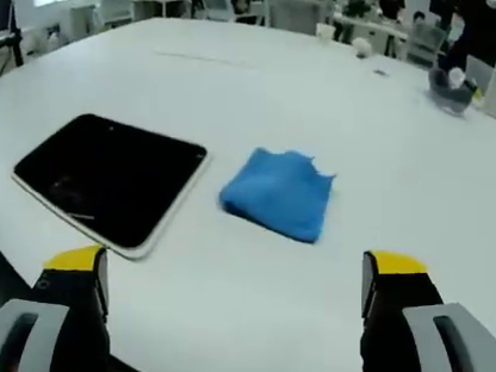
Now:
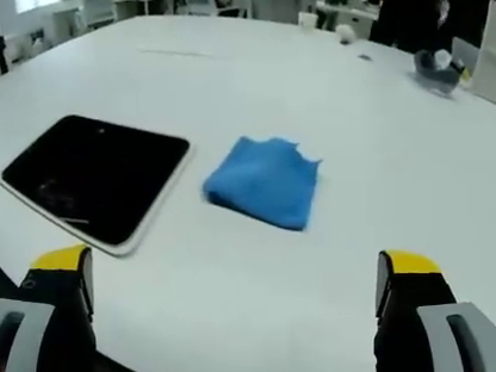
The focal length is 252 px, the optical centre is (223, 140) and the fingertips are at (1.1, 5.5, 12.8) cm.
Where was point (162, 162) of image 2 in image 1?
[178, 168]
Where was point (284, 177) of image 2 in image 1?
[298, 190]
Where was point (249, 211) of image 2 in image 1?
[263, 222]
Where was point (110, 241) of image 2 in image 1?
[125, 244]
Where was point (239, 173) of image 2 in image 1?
[254, 184]
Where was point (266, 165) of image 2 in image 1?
[281, 178]
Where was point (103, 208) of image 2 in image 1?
[118, 210]
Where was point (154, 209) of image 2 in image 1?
[169, 214]
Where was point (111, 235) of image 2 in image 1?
[126, 238]
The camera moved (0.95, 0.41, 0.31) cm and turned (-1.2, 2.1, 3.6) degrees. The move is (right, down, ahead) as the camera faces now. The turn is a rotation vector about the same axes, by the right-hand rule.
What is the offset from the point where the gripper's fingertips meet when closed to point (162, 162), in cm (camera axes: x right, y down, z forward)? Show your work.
Same point in image 1: (178, 168)
Lens distortion: small
Corrected for the turn = (178, 168) rotated by (1.2, -2.1, -3.6) degrees = (170, 166)
Shift in x = 170 - 162 = 8 px, too small to triangulate
Depth by eye ≈ 26.7 cm
Right of the camera ≈ -6.6 cm
Down from the camera ≈ 2.5 cm
From the fingertips = (right, down, depth) - fingertips = (-6.6, 2.5, 26.7) - (1.1, 5.5, 12.8) = (-7.7, -3.0, 13.9) cm
Between the fingers? no
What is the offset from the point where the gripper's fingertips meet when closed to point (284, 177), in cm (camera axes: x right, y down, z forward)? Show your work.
Same point in image 1: (298, 190)
Lens distortion: small
Corrected for the turn = (298, 190) rotated by (1.2, -2.1, -3.6) degrees = (291, 180)
Shift in x = 291 - 284 = 7 px, too small to triangulate
Depth by eye ≈ 23.7 cm
Right of the camera ≈ 5.9 cm
Down from the camera ≈ 3.6 cm
From the fingertips = (right, down, depth) - fingertips = (5.9, 3.6, 23.7) - (1.1, 5.5, 12.8) = (4.8, -1.9, 10.9) cm
Between the fingers? no
